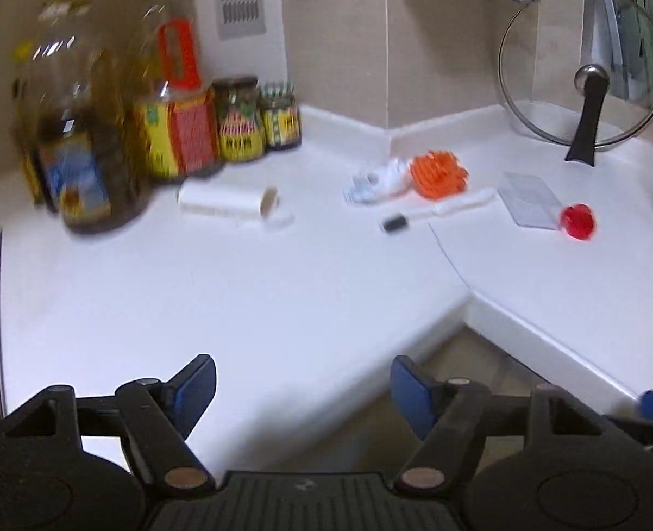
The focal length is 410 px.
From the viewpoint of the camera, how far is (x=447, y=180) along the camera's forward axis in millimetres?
447

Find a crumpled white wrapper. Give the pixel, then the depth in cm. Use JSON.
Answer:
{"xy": [378, 183], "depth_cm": 45.0}

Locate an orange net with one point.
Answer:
(440,175)

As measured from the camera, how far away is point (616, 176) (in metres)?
0.555

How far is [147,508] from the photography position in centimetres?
5.1

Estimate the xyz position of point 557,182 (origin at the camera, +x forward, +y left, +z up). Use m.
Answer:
(0.520, -0.342, 0.121)

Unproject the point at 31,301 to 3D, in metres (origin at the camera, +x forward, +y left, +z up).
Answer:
(0.336, 0.302, -0.037)

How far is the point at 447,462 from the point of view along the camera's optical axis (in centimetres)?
6.5

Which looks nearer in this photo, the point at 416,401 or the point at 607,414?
the point at 416,401

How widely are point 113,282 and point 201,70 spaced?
296 millimetres

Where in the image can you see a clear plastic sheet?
(530, 200)

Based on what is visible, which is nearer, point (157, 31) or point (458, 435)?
point (458, 435)

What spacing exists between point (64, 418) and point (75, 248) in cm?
41.8

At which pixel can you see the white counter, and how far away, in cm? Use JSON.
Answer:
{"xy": [261, 300], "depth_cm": 33.6}

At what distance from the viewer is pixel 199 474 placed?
6.1 centimetres

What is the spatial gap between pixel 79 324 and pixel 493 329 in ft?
1.196

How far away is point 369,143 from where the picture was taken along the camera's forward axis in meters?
0.521

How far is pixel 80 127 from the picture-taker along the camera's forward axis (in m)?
0.357

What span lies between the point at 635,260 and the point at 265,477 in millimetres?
479

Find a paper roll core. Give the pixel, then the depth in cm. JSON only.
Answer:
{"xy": [228, 202], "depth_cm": 43.7}

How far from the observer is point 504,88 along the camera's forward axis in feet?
2.000

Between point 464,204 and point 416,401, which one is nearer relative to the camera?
point 416,401

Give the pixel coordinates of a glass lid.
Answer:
[584, 72]
